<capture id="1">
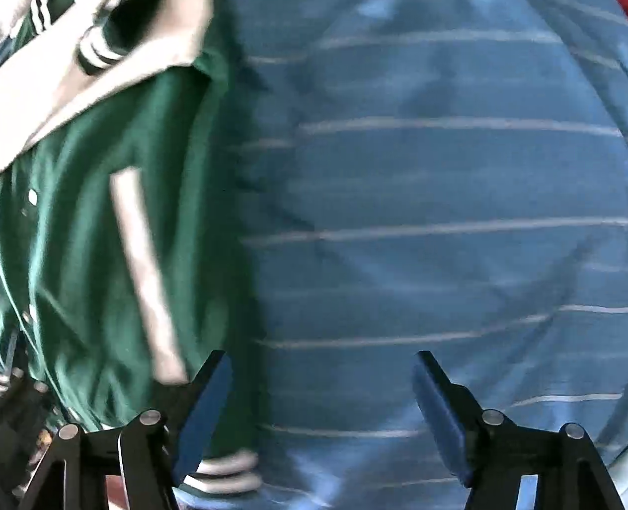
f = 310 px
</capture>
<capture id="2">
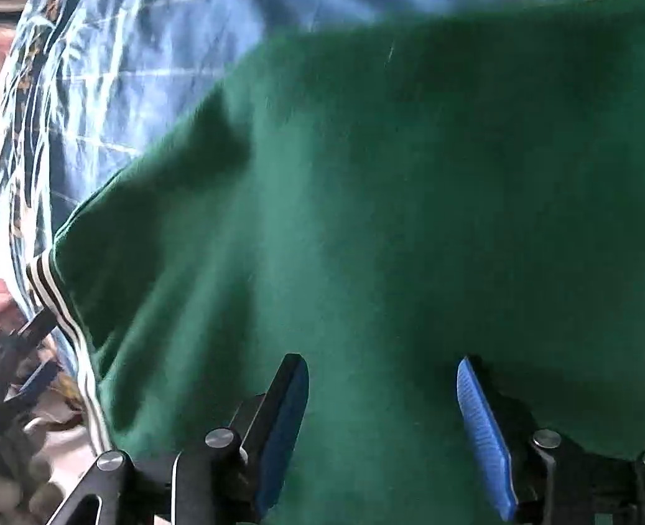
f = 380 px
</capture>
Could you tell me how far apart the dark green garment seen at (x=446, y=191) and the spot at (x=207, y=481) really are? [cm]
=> 11.9
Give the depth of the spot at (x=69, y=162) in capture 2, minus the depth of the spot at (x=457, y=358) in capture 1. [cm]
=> 15.4
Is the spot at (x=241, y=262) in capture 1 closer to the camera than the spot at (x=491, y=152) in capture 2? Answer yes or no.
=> no
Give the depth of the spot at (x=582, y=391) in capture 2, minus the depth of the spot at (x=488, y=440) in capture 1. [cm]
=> 5.5
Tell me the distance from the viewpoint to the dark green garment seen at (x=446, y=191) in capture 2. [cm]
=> 13.3
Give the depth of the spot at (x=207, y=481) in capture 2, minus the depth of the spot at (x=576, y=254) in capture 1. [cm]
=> -11.9
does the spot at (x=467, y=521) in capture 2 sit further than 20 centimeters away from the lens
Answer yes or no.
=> no
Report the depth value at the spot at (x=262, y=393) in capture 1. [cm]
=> 25.0
